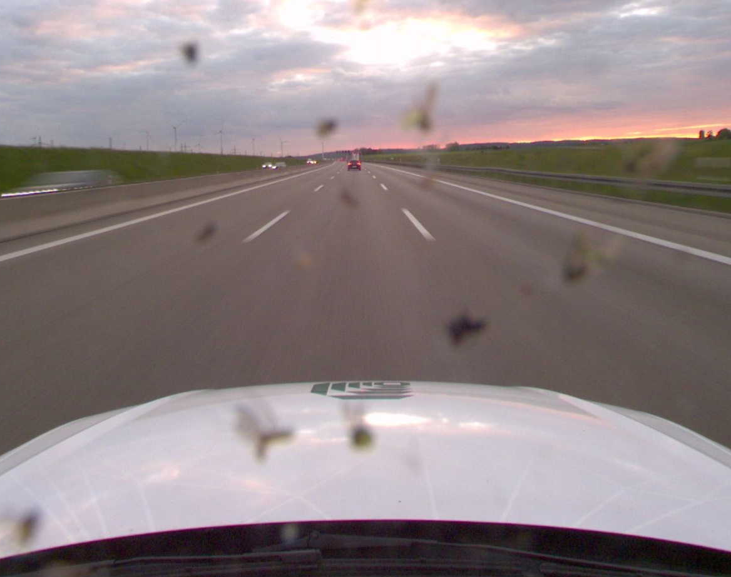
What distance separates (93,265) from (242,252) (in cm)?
230

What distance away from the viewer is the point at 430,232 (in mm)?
12685

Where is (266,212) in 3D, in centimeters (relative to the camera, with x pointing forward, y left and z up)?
(1779, 295, 221)

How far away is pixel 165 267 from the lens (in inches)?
353

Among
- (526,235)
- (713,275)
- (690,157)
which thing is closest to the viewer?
(713,275)

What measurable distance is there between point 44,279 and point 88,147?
76586mm

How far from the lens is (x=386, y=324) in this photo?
585 centimetres

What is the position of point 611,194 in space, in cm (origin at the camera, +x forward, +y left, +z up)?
(2159, -872, 333)

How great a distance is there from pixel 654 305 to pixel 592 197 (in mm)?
16929

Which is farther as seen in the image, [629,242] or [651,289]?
[629,242]

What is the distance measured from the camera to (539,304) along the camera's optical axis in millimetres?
6521

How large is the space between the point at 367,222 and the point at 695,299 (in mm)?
9054

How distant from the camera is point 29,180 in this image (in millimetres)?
52153

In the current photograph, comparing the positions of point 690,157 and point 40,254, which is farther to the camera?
point 690,157

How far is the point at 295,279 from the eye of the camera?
8000 mm

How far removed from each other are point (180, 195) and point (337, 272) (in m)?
16.9

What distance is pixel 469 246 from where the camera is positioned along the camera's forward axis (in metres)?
10.6

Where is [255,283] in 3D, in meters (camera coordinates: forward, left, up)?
(7.73, 1.39, 0.09)

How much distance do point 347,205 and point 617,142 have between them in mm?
17580

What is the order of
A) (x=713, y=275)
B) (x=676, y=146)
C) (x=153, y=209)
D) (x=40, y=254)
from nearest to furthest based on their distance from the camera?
(x=713, y=275)
(x=40, y=254)
(x=153, y=209)
(x=676, y=146)

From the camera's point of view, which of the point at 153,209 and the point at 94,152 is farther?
the point at 94,152

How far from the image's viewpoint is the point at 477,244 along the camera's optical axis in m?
10.9

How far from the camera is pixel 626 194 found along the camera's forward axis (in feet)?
68.5
